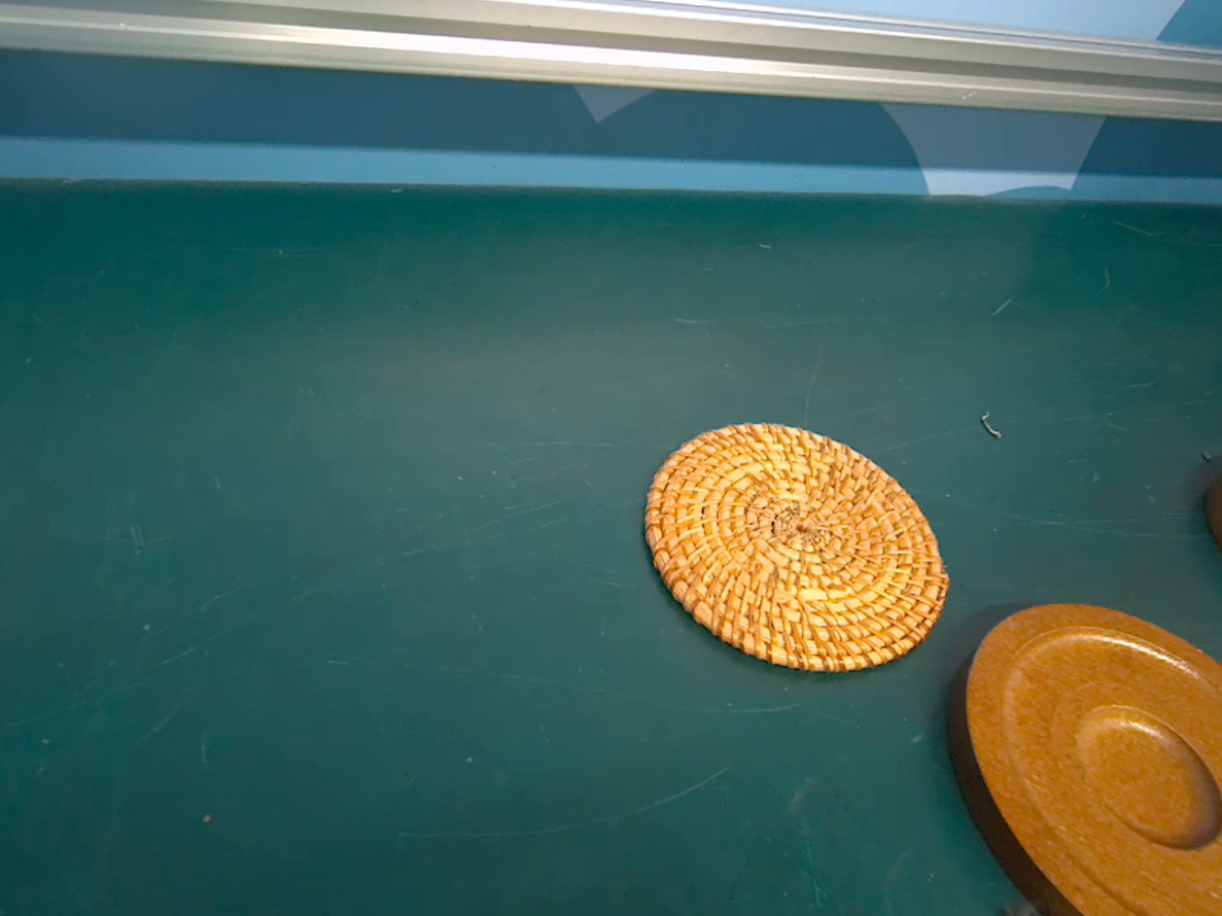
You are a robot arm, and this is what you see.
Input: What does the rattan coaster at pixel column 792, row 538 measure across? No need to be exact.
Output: approx. 10cm
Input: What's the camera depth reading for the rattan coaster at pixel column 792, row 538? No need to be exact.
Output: approx. 23cm
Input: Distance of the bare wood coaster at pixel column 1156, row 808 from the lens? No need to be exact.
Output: approx. 18cm
